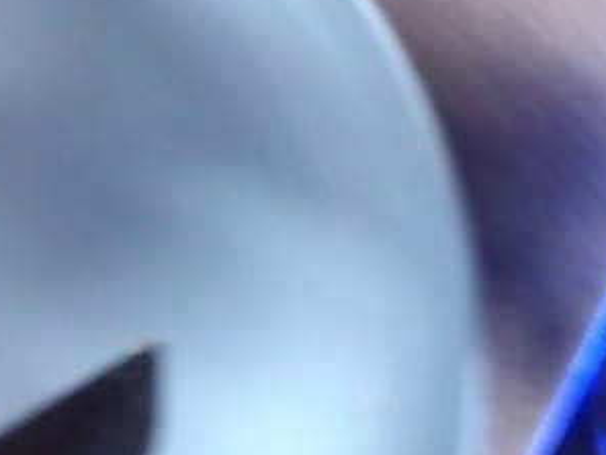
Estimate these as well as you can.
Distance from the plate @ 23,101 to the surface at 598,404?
~119 mm.
